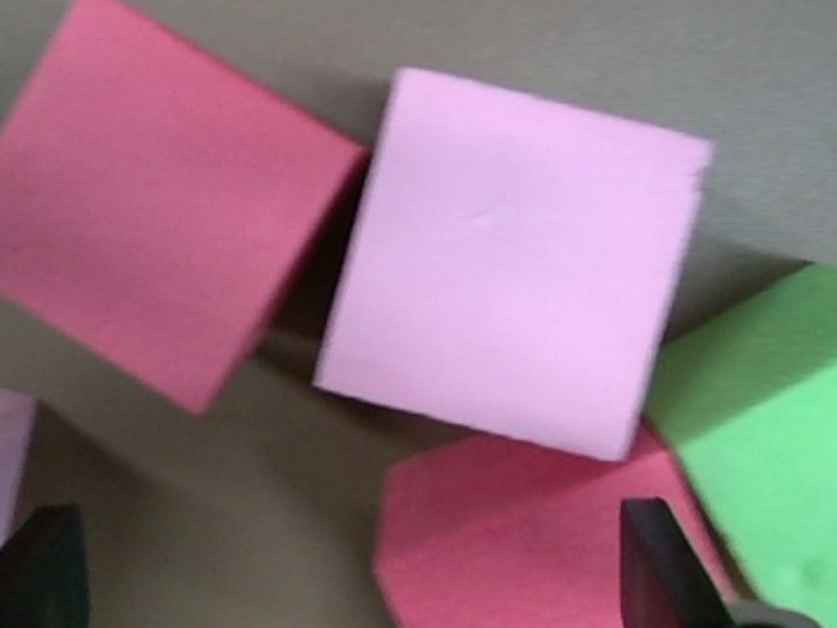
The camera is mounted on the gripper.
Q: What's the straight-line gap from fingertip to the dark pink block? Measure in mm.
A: 38
